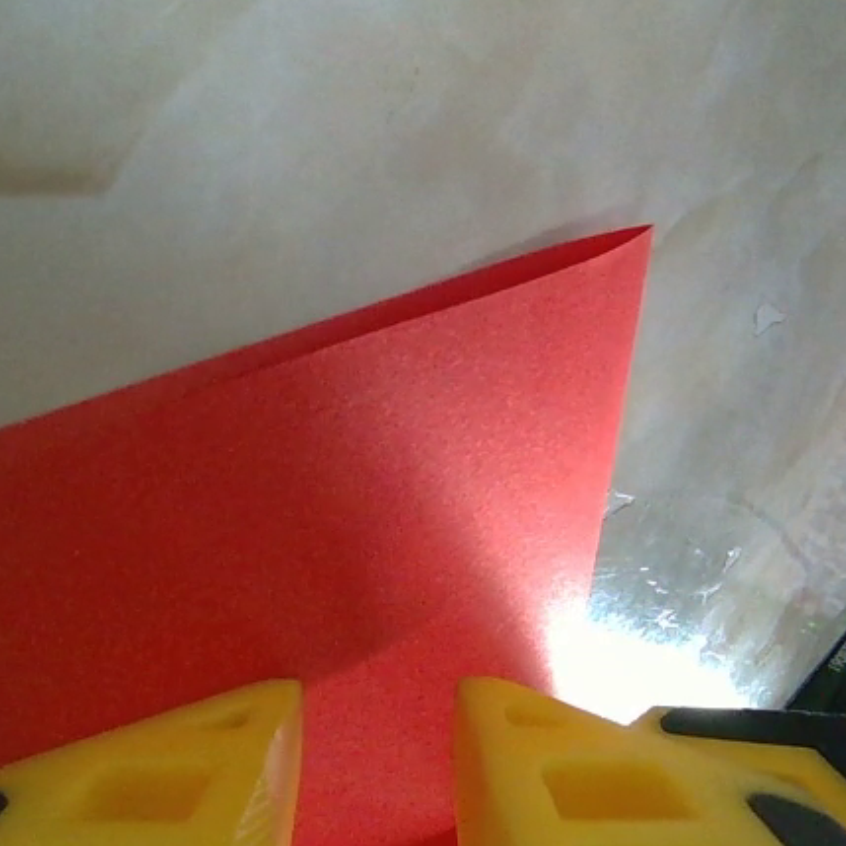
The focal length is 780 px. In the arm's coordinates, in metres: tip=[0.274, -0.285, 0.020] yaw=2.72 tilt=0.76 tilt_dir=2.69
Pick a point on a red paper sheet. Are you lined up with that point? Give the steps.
Red paper sheet: pixel (359, 517)
Spot straight below the gripper: (342, 688)
Offset right in the image ≈ 0.002 m
Offset up in the image ≈ 0.024 m
Image right, in the arm's axes = (cos(yaw), sin(yaw)) = (cos(2.72), sin(2.72)) = (-0.912, 0.409)
Image up, in the arm's axes = (-sin(yaw), cos(yaw)) = (-0.409, -0.912)
Move = offset right · image right + offset up · image up = 0.002 · (-0.912, 0.409) + 0.024 · (-0.409, -0.912) = (-0.012, -0.021) m
Goal = tip + move = (0.274, -0.285) + (-0.012, -0.021) = (0.262, -0.306) m
Distance to move = √((-0.012)² + (-0.021)²) = 0.024 m
Lined up (within 0.02 m)? 0.024 ≥ 0.02, so no
